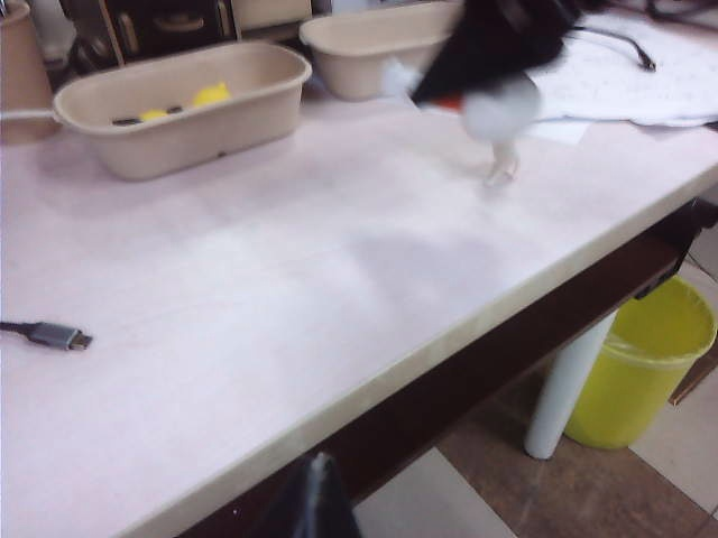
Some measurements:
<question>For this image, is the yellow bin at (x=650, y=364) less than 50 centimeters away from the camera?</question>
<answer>No.</answer>
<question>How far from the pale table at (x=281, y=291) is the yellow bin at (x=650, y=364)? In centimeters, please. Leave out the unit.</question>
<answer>75.1</answer>
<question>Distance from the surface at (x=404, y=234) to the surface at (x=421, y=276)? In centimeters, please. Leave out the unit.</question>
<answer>4.0</answer>
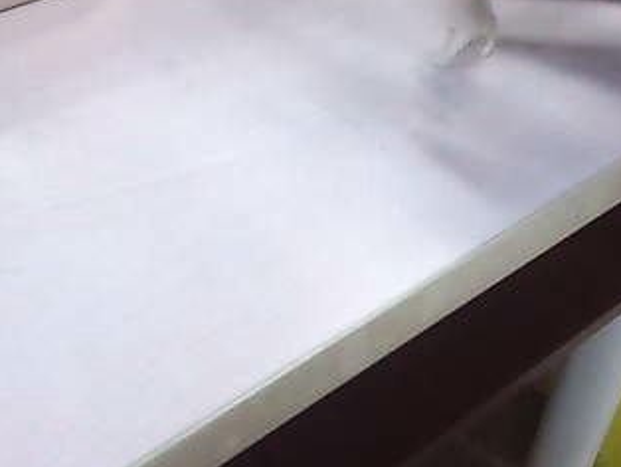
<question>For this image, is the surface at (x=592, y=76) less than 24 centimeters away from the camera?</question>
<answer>No.</answer>
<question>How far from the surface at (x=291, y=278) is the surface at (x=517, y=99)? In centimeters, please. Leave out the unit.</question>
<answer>13.2</answer>
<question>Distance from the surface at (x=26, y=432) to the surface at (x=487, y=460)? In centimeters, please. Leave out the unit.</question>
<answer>93.0</answer>
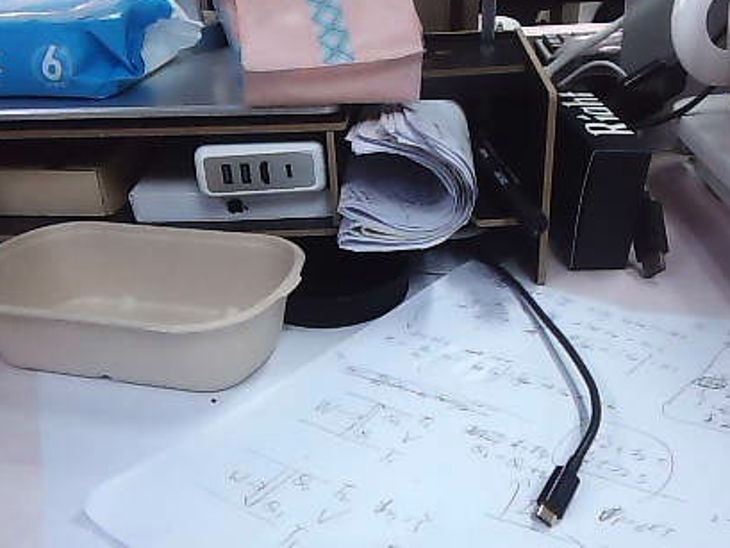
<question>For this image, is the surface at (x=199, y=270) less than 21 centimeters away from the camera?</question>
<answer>No.</answer>
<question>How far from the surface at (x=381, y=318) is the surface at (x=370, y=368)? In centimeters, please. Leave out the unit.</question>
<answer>5.5</answer>
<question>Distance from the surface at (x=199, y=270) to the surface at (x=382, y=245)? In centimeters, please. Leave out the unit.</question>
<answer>11.2</answer>
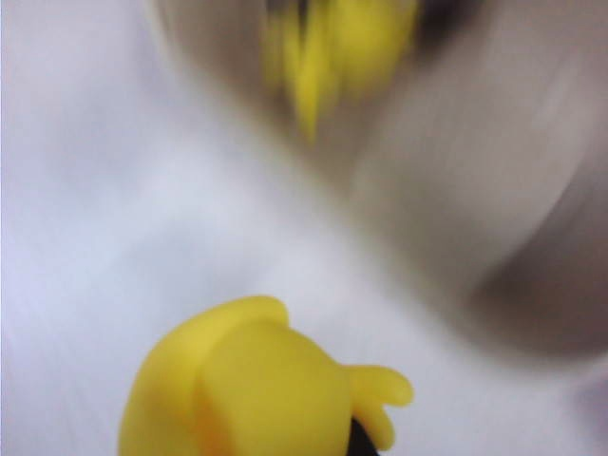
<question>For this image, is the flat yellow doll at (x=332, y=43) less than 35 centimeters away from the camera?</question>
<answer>Yes.</answer>
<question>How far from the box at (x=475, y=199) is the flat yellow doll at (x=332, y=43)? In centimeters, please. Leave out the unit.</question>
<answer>7.8</answer>
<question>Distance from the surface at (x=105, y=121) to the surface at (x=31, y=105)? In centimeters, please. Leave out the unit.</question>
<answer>3.5</answer>
